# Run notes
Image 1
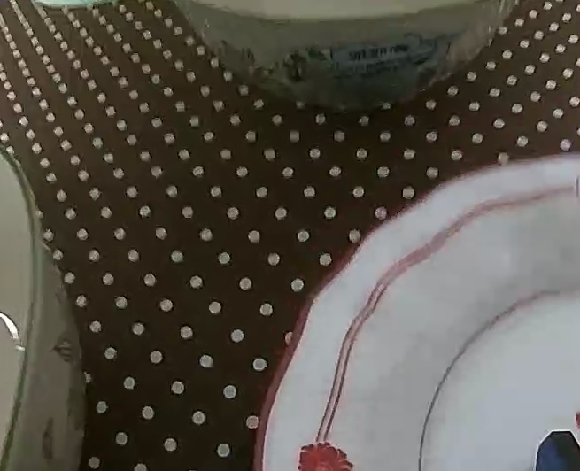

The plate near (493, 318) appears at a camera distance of thirteen centimetres.
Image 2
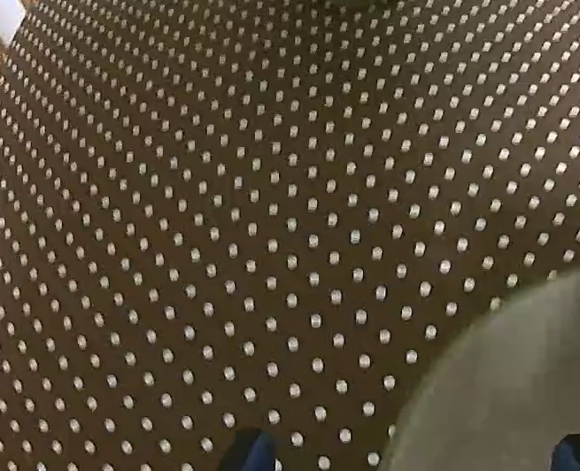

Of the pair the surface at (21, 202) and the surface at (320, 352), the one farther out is the surface at (21, 202).
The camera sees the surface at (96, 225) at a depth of twenty-four centimetres.
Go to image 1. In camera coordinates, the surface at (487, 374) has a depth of twelve centimetres.
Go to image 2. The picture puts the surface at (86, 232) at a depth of twenty-four centimetres.
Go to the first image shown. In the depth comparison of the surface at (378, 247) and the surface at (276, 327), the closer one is the surface at (378, 247).
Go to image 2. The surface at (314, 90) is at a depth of twenty-six centimetres.
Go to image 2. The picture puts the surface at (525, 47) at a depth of twenty-five centimetres.
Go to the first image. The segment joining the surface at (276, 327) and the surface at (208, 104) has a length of ten centimetres.
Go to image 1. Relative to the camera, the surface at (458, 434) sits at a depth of twelve centimetres.
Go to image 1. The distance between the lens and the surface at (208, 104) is twenty-one centimetres.
